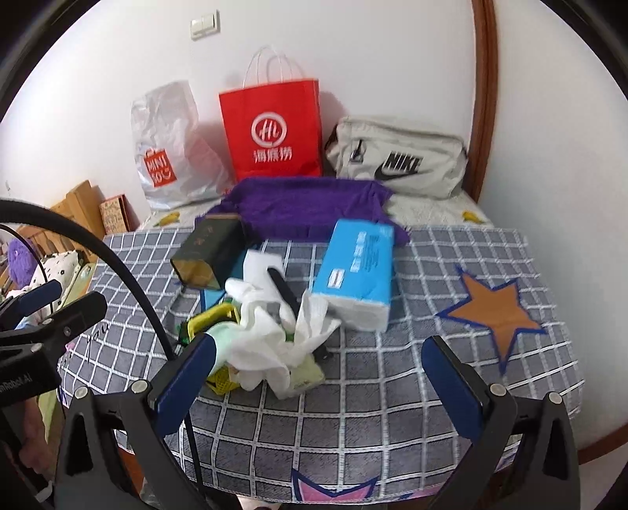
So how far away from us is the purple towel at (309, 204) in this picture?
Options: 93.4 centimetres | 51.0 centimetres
51.0 centimetres

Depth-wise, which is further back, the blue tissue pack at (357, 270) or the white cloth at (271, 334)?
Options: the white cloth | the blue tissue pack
the blue tissue pack

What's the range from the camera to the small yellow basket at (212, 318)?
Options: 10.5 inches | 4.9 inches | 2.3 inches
10.5 inches

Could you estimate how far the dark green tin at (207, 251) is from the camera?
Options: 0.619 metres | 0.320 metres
0.320 metres

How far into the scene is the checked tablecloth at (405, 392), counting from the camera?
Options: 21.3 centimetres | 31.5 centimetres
21.3 centimetres

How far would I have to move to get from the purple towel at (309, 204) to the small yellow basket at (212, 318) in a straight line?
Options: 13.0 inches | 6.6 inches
13.0 inches

